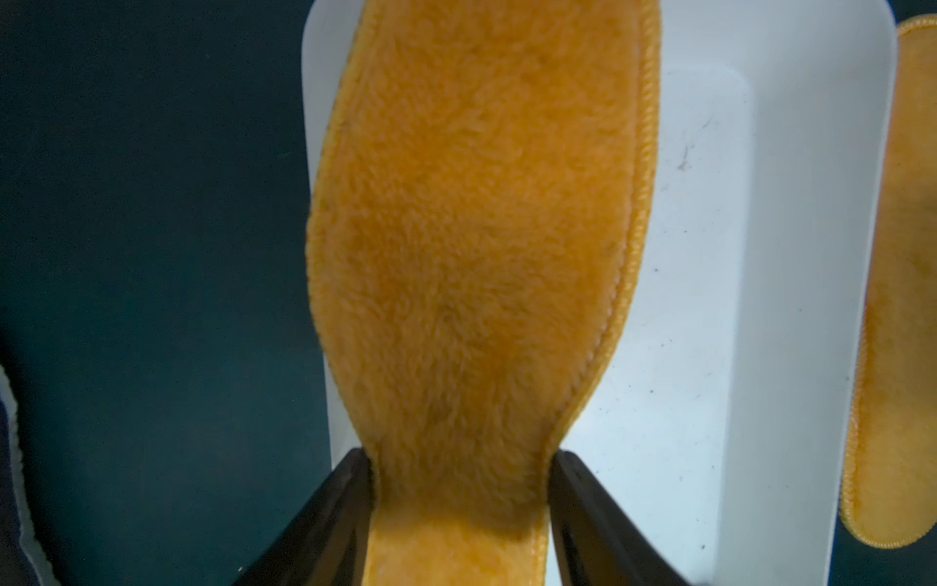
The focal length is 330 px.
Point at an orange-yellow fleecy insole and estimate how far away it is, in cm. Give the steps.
Pixel: (486, 177)
Endpoints: (309, 286), (632, 296)
Size in the image = √((632 − 309)² + (296 − 286)²) = 323 px
Physical size ≈ 7.4 cm
Distance = focal length × physical size ÷ size in the image = 330 × 7.4 ÷ 323 = 7.6 cm
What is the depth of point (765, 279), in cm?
13.8
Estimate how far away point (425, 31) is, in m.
0.066
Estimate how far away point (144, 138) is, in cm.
13.2
